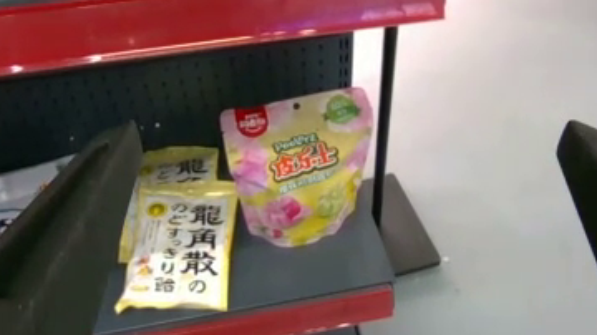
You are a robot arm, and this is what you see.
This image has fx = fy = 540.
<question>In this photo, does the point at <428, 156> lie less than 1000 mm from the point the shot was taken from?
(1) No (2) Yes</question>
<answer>(1) No</answer>
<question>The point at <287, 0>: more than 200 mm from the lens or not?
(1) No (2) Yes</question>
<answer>(2) Yes</answer>
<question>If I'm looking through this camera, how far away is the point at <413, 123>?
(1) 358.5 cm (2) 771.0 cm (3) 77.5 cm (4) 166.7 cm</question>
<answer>(4) 166.7 cm</answer>
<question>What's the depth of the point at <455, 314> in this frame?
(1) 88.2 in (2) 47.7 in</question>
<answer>(2) 47.7 in</answer>
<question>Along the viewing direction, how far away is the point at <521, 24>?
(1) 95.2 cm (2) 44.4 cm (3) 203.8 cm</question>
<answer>(3) 203.8 cm</answer>
